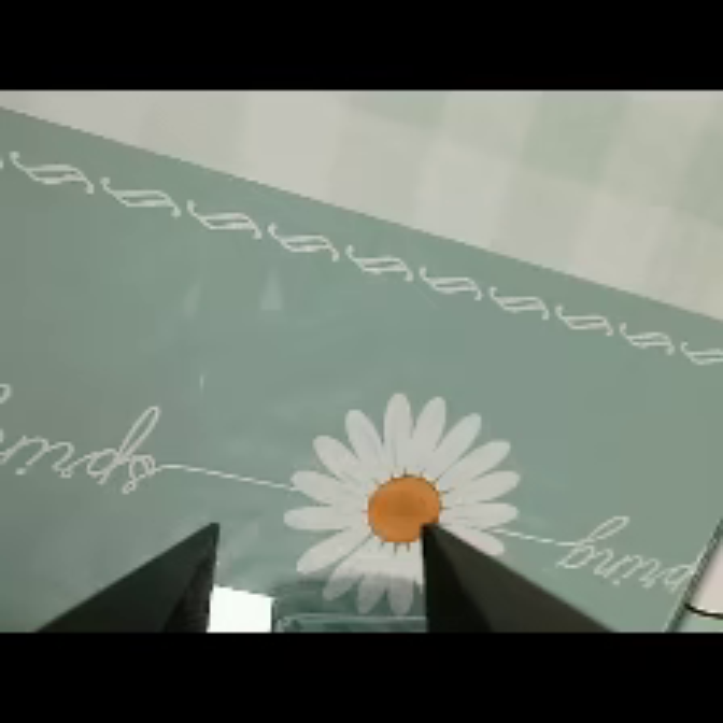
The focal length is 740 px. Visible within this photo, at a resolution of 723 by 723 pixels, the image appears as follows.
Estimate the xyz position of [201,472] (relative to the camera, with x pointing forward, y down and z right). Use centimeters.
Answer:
(35.7, 3.4, -5.4)

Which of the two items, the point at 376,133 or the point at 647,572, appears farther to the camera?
the point at 647,572

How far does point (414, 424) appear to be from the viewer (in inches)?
14.39

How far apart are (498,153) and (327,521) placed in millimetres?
192

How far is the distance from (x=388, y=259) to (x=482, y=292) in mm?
48

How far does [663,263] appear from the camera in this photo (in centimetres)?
35.3

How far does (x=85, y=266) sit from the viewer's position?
0.315m

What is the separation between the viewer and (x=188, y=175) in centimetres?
30.9

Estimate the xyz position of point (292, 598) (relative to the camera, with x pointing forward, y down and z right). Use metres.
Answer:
(0.389, 0.103, -0.012)

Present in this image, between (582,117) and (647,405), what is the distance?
0.484 ft

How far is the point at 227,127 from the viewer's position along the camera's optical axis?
30.4 centimetres

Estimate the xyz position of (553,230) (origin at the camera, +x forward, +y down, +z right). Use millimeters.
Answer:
(340, -79, 110)

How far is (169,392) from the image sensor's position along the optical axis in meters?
0.340

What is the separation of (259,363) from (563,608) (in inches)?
8.71

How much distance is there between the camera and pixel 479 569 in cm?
16.1

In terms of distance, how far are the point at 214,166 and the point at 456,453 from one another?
181 mm

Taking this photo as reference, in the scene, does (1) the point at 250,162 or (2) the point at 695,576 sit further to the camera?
(2) the point at 695,576

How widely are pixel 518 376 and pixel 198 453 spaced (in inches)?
6.32

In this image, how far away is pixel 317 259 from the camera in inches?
13.00

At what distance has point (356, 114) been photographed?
31.0 centimetres
